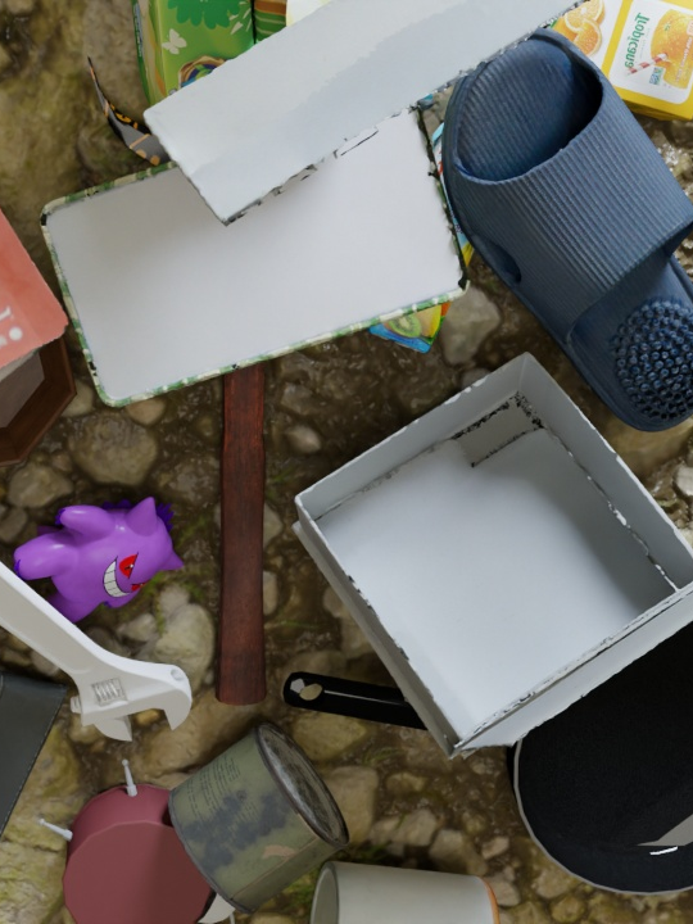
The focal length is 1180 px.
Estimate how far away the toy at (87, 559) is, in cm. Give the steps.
Opposite edges: (14, 570), (171, 513)
Physical span ≈ 9.7 cm
Apparent span = √((171 - 14)² + (570 - 513)²) = 167 px
Distance = focal length × physical span / apparent span = 1180 × 9.7 / 167 = 68.5 cm
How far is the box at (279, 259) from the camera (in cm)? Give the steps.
Opposite edges: (67, 310), (442, 188)
Physical span ≈ 20.6 cm
Apparent span = √((442 - 67)² + (310 - 188)²) = 394 px
Distance = focal length × physical span / apparent span = 1180 × 20.6 / 394 = 61.7 cm
